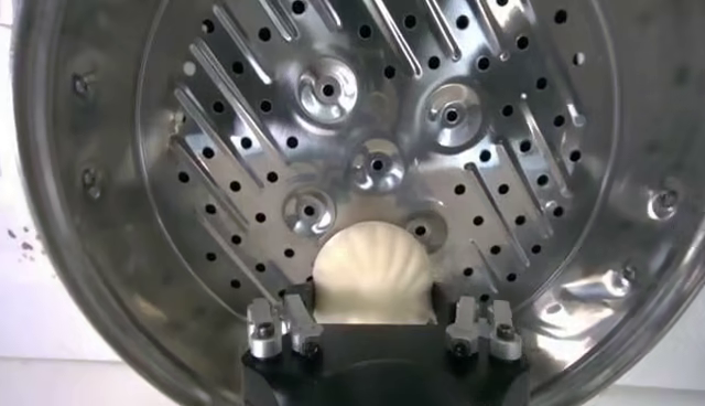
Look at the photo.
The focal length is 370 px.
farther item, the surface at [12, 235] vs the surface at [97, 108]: surface at [12, 235]
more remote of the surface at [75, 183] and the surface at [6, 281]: surface at [6, 281]
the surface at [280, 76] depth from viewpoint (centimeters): 20.3
